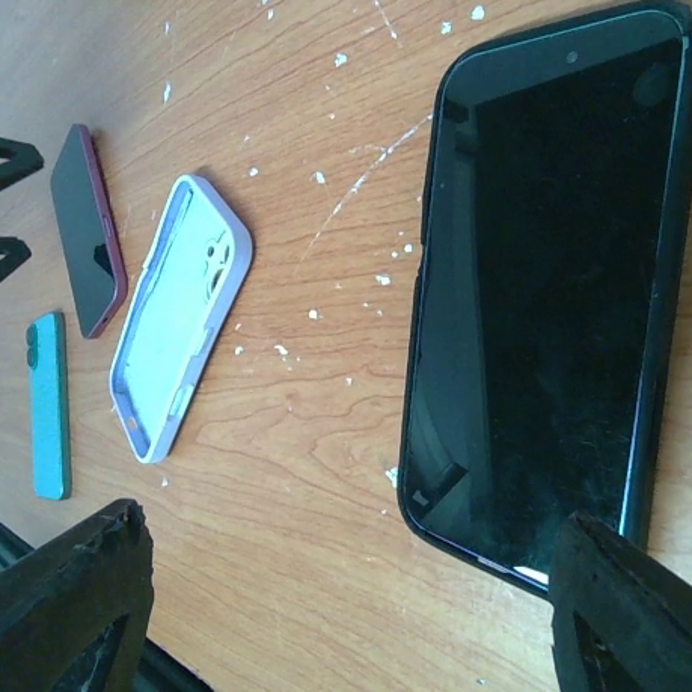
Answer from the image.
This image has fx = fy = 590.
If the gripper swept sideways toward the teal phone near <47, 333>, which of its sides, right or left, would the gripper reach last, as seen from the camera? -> Left.
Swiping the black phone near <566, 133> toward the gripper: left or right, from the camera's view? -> Left.
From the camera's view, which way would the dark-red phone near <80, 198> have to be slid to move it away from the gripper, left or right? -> Left.
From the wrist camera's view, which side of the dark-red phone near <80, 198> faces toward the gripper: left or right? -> Right.
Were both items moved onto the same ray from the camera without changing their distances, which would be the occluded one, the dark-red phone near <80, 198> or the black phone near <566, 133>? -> The dark-red phone.
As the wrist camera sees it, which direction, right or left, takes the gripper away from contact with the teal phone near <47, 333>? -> Right.
